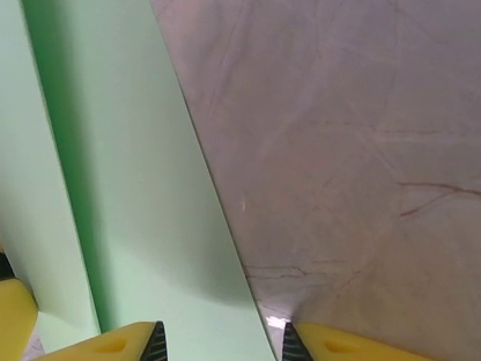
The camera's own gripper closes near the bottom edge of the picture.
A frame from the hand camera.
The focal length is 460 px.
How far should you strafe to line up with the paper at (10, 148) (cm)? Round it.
left by 6 centimeters
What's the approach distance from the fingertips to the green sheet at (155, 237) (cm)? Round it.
around 2 centimeters
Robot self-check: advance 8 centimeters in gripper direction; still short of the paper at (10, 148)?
no
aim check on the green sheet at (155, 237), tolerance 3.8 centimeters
yes
